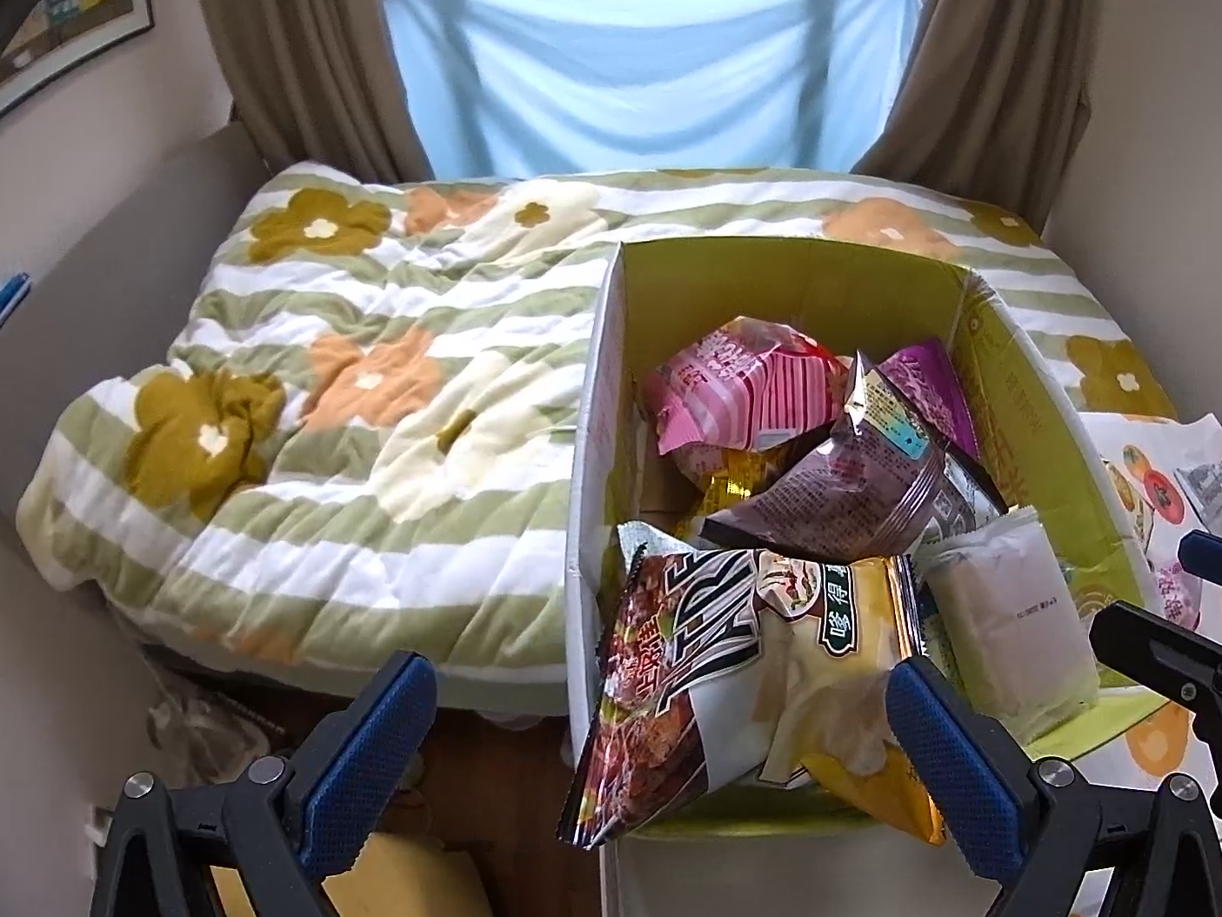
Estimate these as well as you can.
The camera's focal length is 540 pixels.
From the image, the width of the pink striped packet @ (752, 387) is estimated at 9.8 centimetres.
Of the two, the flowered quilt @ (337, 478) and the pink striped packet @ (752, 387), the farther is the flowered quilt.
Measured from the camera, the purple crisp bag @ (922, 371) is 29.8 centimetres away.
